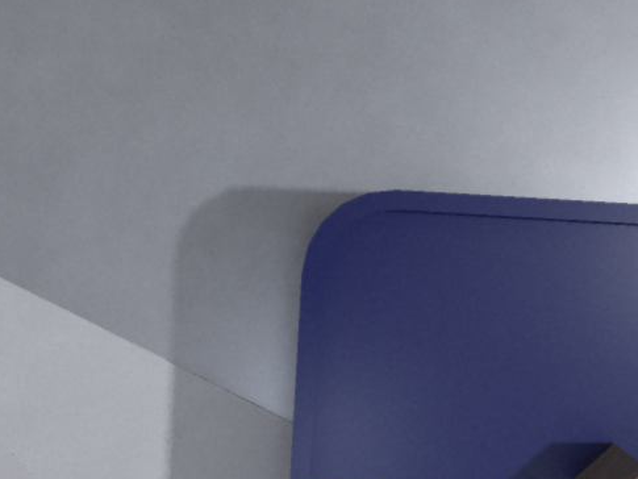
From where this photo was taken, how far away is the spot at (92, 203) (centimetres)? 24.2
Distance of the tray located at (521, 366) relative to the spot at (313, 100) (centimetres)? 14.6
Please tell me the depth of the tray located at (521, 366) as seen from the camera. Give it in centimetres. 23.9
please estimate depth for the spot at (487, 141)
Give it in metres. 0.240
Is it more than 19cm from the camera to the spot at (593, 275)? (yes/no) Yes.
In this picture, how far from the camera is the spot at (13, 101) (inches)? 9.5
